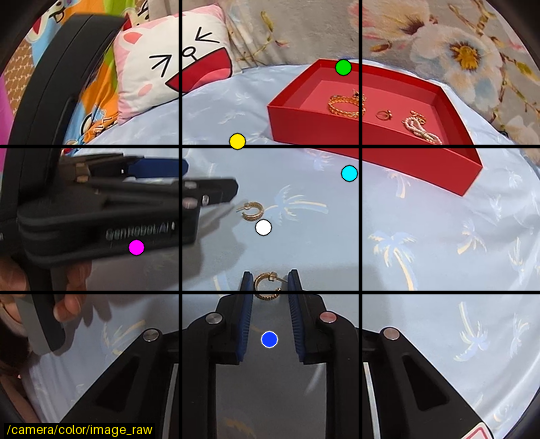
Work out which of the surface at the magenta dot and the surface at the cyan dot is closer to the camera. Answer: The surface at the magenta dot
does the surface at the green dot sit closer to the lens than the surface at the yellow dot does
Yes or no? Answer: No
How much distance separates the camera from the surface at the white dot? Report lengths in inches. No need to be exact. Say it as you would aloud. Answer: Six inches
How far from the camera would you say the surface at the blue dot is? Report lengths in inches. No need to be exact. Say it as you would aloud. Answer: Four inches
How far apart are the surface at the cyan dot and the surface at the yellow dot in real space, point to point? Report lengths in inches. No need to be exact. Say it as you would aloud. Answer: Five inches
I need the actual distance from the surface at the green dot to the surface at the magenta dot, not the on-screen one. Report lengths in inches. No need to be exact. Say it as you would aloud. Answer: Seventeen inches
